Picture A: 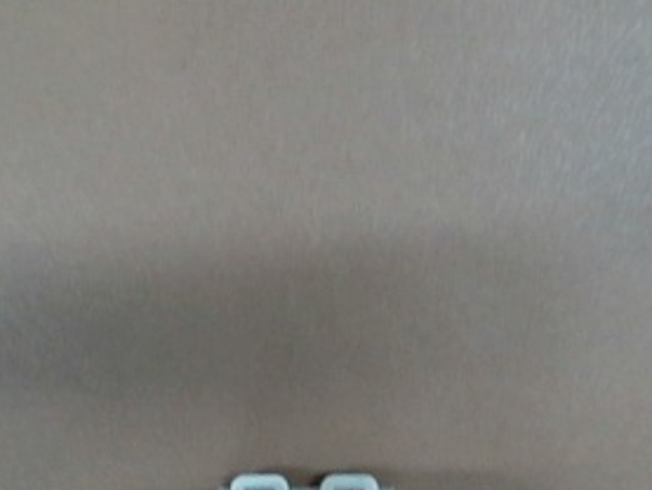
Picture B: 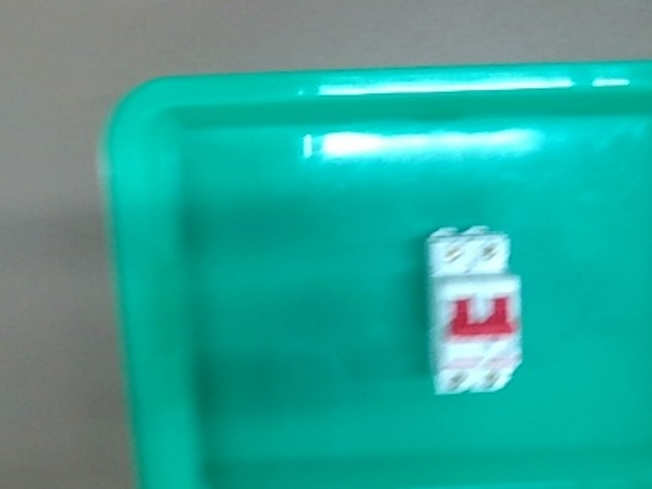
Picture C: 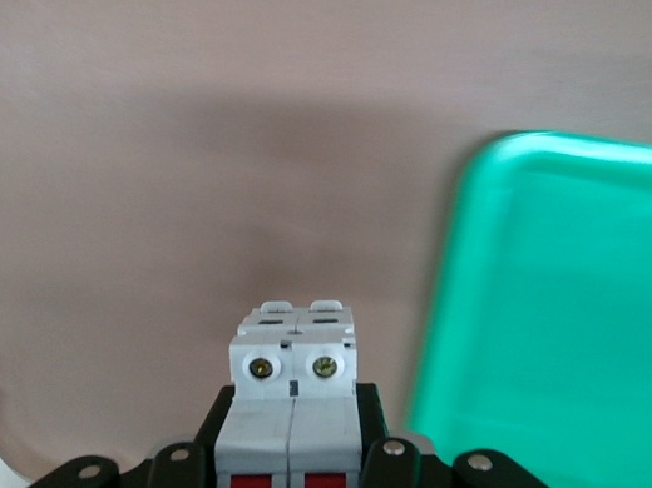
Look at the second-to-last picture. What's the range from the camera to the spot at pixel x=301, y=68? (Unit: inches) 14.0
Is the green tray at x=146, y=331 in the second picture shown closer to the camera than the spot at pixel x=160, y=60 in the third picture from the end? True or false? False
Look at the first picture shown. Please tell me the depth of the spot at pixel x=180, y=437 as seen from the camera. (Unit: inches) 7.0
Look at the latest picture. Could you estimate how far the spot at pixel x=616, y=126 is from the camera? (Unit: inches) 10.1
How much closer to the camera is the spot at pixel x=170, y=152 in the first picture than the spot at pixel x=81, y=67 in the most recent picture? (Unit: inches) 4.9
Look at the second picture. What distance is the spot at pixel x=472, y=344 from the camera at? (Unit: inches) 12.1
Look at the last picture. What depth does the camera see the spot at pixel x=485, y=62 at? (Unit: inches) 10.2
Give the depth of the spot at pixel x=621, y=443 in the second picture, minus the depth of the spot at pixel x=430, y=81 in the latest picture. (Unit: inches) 3.9
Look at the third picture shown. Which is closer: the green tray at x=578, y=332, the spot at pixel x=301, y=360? spot at pixel x=301, y=360
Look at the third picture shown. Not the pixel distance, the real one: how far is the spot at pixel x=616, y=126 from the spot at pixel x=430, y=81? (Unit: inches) 4.0
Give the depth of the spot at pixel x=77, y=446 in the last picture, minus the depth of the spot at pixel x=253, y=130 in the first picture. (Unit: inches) 8.0
